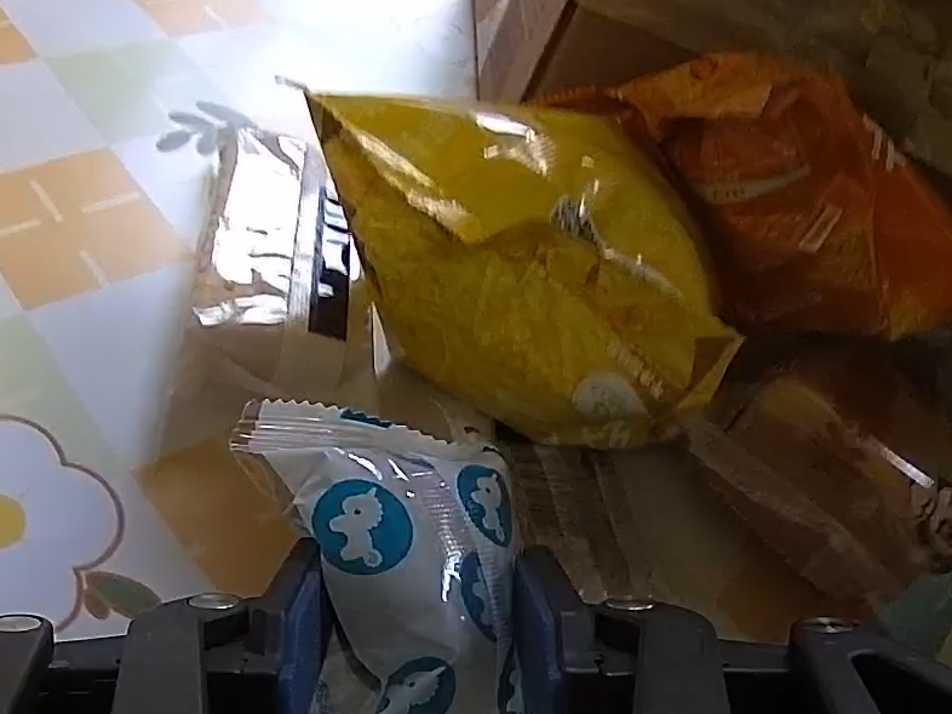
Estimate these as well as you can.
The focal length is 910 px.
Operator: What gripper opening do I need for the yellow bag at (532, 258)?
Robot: ~70mm.
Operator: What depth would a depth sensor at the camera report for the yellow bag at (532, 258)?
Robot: ~176mm.
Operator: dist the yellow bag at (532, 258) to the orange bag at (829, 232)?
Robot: ~75mm.
